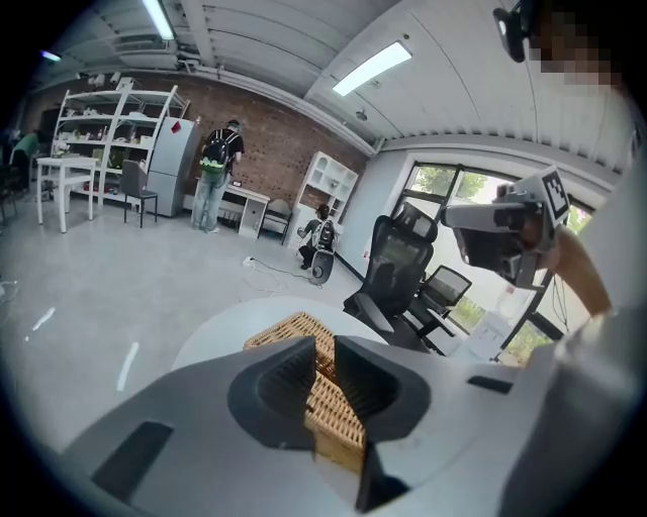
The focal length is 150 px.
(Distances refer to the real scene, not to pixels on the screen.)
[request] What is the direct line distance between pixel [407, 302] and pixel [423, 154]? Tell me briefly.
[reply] The distance separating pixel [407, 302] and pixel [423, 154] is roughly 2.68 metres.
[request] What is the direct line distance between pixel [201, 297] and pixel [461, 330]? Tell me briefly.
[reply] The distance separating pixel [201, 297] and pixel [461, 330] is roughly 2.77 metres.
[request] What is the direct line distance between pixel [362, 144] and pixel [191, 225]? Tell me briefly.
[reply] The distance separating pixel [362, 144] and pixel [191, 225] is roughly 3.45 metres.
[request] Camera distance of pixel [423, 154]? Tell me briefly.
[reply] Pixel [423, 154] appears at a camera distance of 2.11 metres.
